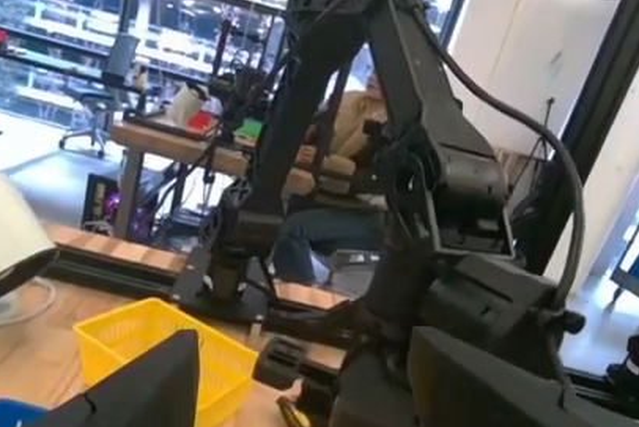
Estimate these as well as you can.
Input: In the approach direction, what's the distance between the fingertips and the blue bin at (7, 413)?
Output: The blue bin at (7, 413) is 19.3 cm ahead.
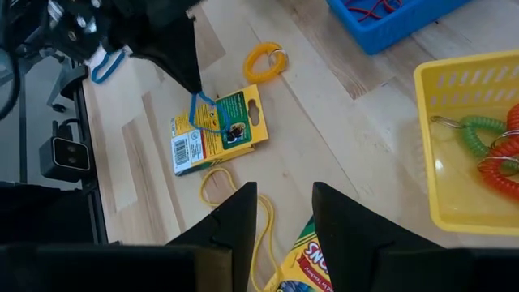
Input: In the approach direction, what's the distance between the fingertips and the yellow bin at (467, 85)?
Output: The yellow bin at (467, 85) is 9.9 cm ahead.
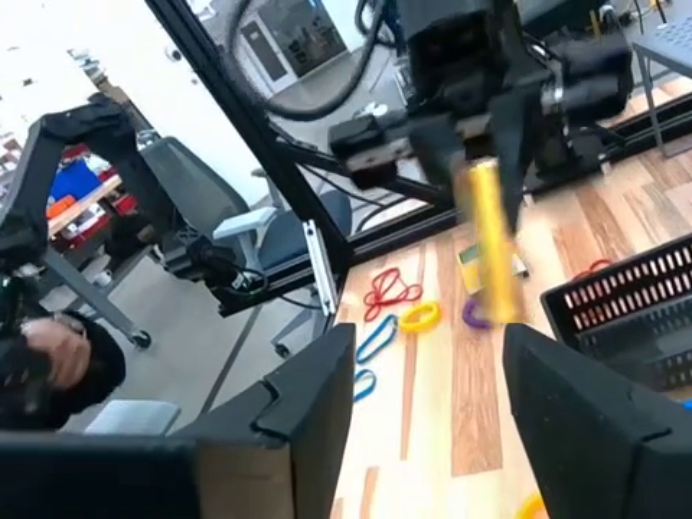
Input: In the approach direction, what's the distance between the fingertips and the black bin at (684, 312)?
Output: The black bin at (684, 312) is 26.1 cm ahead.
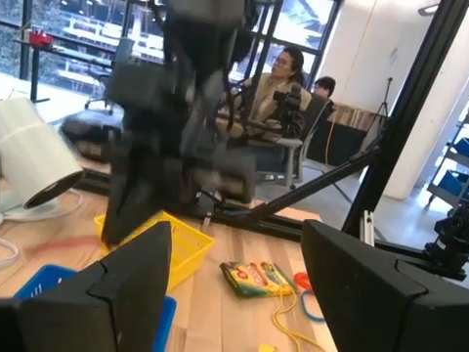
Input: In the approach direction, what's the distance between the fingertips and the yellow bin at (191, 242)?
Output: The yellow bin at (191, 242) is 34.3 cm ahead.
